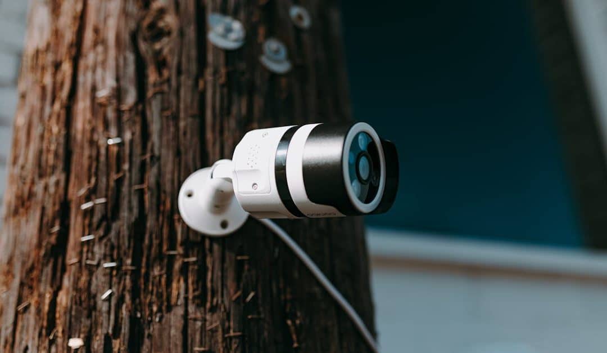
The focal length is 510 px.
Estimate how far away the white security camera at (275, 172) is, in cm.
51.9
